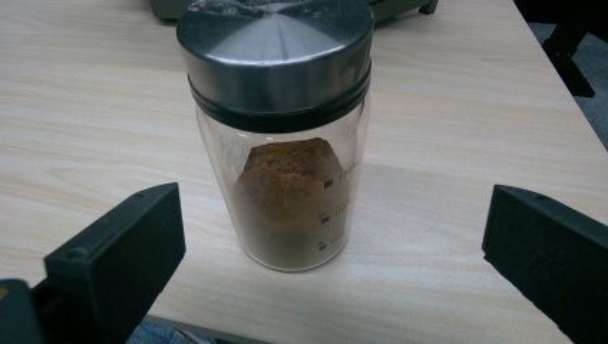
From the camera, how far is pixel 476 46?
0.287 m

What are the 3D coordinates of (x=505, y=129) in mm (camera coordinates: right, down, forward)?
(136, -28, 209)

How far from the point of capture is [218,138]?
0.282 ft

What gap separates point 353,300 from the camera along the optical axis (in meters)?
0.134

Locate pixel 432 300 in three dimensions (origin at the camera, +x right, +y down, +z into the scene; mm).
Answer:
(56, 56, 135)

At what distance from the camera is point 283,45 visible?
2.75 inches

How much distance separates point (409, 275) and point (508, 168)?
0.100m

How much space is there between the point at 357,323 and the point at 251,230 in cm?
5.9

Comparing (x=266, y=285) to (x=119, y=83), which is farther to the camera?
(x=119, y=83)

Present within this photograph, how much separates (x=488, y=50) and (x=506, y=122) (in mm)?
105

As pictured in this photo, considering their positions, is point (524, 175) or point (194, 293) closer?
point (194, 293)

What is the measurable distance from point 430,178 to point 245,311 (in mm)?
123

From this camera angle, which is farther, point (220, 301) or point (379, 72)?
point (379, 72)

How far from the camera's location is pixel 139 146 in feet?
0.656

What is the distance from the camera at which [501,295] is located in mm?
136

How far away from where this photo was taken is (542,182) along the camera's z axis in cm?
17.8

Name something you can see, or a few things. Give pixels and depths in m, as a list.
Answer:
- brown-powder jar [287, 172]: 0.091 m

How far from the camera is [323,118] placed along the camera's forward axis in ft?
0.258
